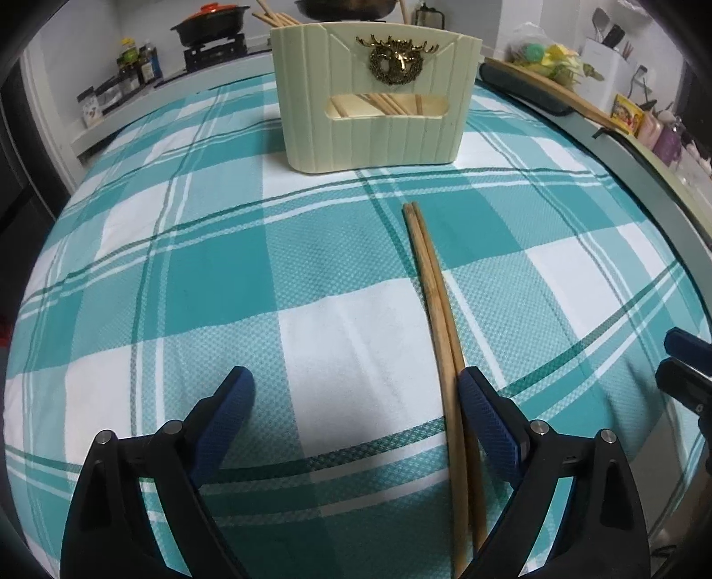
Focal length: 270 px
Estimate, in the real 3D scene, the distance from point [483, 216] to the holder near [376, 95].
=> 0.117 m
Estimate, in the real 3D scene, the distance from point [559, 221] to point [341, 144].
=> 0.196 m
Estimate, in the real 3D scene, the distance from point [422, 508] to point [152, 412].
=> 0.137 m
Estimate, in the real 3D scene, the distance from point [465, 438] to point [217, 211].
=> 0.214 m
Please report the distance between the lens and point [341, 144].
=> 0.187 m
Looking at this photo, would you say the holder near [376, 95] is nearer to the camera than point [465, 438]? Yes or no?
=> no
